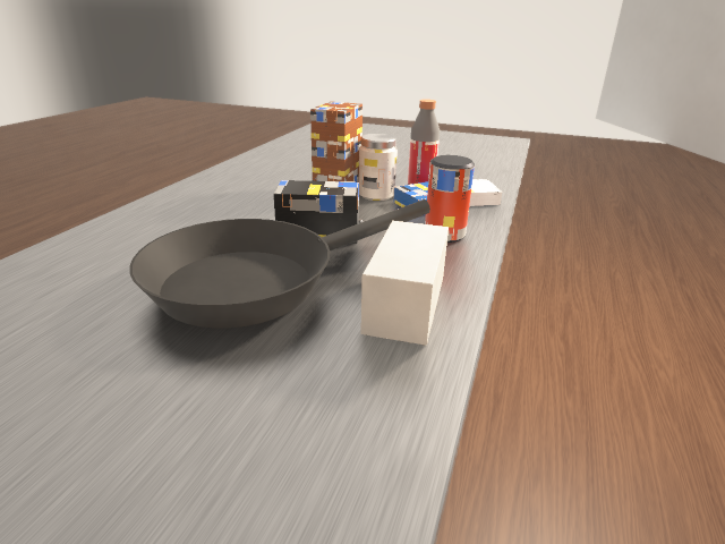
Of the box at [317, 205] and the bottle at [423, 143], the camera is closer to the box.
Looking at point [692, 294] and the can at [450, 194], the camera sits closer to the can at [450, 194].
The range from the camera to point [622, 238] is 257.7cm.
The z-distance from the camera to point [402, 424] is 43.3cm.
